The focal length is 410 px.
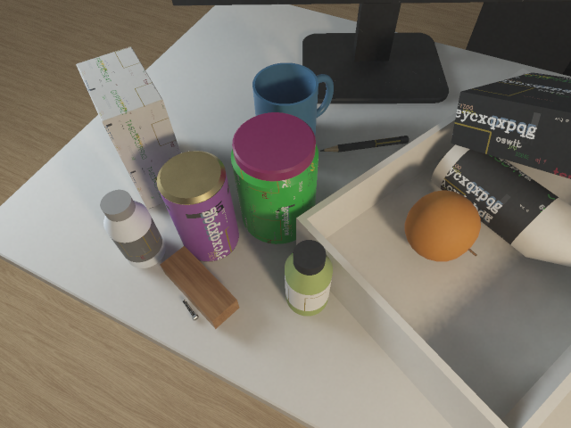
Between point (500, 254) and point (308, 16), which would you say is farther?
point (308, 16)

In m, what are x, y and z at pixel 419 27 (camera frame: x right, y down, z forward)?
(0.667, -0.928, 2.055)

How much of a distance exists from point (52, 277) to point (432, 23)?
214.6 centimetres

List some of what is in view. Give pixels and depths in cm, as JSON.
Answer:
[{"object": "pencil", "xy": [368, 144], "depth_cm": 56.2}, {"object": "can", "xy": [200, 203], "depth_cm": 38.1}, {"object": "jar", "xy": [275, 174], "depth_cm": 38.2}, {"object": "monitor", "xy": [371, 54], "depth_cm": 65.2}]

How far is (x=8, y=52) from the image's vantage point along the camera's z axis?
6.579 feet

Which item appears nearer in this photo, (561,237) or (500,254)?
(561,237)

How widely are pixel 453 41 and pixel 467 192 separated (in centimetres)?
181.9

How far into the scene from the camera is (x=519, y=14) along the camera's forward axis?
1.615 m

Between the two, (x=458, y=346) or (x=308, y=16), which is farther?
(x=308, y=16)

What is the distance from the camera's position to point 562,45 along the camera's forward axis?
5.176ft

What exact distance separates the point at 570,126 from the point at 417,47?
37.1 centimetres

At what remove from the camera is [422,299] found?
444mm

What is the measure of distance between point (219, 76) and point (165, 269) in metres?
0.356

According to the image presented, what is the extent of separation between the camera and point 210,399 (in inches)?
43.94

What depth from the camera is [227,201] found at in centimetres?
41.6

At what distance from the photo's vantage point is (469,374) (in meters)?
0.400

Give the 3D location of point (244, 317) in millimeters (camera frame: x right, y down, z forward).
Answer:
(-44, 110, 440)

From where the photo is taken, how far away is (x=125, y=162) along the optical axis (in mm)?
447
